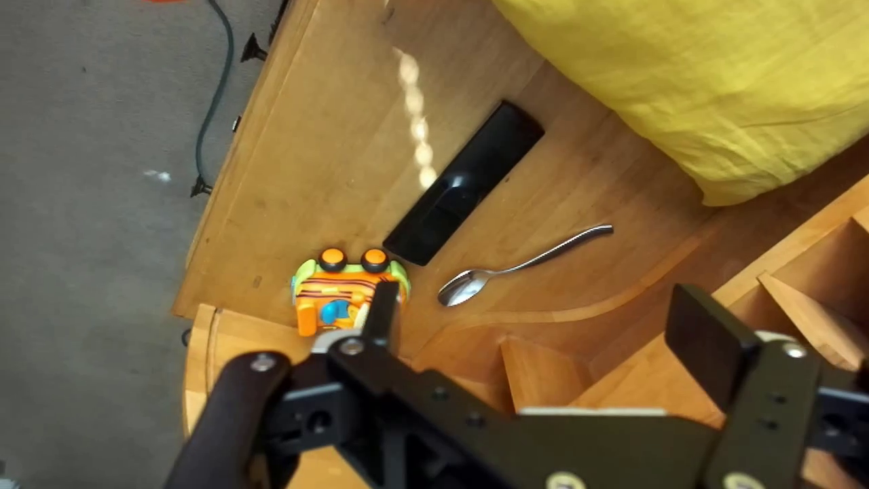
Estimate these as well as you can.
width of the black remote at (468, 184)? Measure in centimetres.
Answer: The width across the black remote at (468, 184) works out to 5 centimetres.
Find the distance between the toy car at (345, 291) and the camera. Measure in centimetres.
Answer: From the viewpoint of this photo, the toy car at (345, 291) is 50 centimetres away.
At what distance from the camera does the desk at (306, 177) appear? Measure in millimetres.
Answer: The camera is separated from the desk at (306, 177) by 459 millimetres.
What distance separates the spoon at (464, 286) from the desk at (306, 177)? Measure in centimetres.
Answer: distance from the spoon at (464, 286) to the desk at (306, 177) is roughly 21 centimetres
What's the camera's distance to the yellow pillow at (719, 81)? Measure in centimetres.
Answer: The depth of the yellow pillow at (719, 81) is 34 centimetres.
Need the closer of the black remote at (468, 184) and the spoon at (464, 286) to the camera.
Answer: Comparing how far the black remote at (468, 184) and the spoon at (464, 286) are from the camera, the nearer is the black remote.
